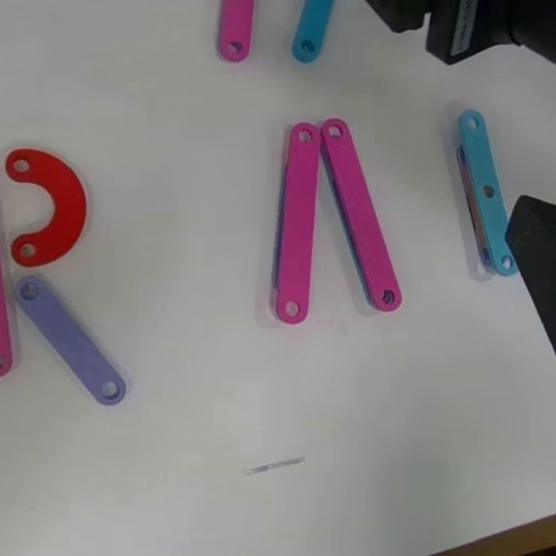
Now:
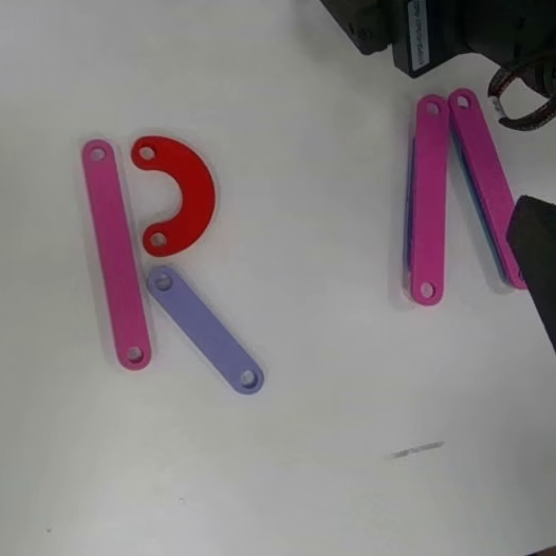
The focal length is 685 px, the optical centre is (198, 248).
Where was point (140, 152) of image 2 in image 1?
[14, 164]
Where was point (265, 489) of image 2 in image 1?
[122, 501]
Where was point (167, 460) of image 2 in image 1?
[23, 469]
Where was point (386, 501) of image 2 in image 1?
[244, 515]
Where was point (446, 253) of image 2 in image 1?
[314, 274]
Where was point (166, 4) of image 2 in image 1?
[51, 25]
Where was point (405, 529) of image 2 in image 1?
[262, 543]
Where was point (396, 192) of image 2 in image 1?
[268, 215]
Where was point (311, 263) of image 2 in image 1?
[180, 279]
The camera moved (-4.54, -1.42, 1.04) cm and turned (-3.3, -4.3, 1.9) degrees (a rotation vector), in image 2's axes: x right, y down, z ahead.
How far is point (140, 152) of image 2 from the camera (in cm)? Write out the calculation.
Match in image 1: (14, 164)
Lens distortion: small
Corrected for the turn = (14, 164) rotated by (3.3, 4.3, -1.9) degrees = (64, 131)
Disparity in x = 64 - 140 = -76 px
Pixels from centre = 64 - 198 = -134 px
Depth = (focal length · move right - pixels from centre · move ahead) / disparity = (685 · (-4.54) - (-134) · 1.04) / (-76) = (-3109.9 - (-139.36)) / (-76) = -2970.54 / (-76) = 39.1 cm
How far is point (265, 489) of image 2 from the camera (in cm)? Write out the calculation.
Match in image 1: (122, 501)
Lens distortion: small
Corrected for the turn = (122, 501) rotated by (3.3, 4.3, -1.9) degrees = (182, 457)
Disparity in x = 182 - 265 = -83 px
Pixels from centre = 182 - 198 = -16 px
Depth = (focal length · move right - pixels from centre · move ahead) / disparity = (685 · (-4.54) - (-16) · 1.04) / (-83) = (-3109.9 - (-16.64)) / (-83) = -3093.26 / (-83) = 37.3 cm
